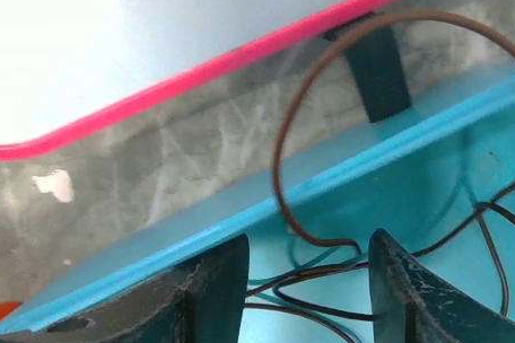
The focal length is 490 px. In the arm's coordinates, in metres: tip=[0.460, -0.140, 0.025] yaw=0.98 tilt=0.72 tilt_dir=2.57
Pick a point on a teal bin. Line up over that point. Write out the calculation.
Teal bin: at (400, 175)
Where the gripper would land: (309, 226)
Offset right in the image ~ 0.029 m
Offset up in the image ~ 0.017 m
Image right, in the arm's axes = (cos(yaw), sin(yaw)) = (cos(0.98), sin(0.98)) = (0.557, 0.830)
Image up, in the arm's axes = (-sin(yaw), cos(yaw)) = (-0.830, 0.557)
Move = offset right * image right + offset up * image up = 0.029 * (0.557, 0.830) + 0.017 * (-0.830, 0.557) = (0.002, 0.034) m
New position = tip + move = (0.460, -0.140) + (0.002, 0.034) = (0.462, -0.106) m
Length of the move = sqrt(0.002**2 + 0.034**2) = 0.034 m
Lined up to begin with (within 0.02 m)? 0.034 >= 0.02, so no
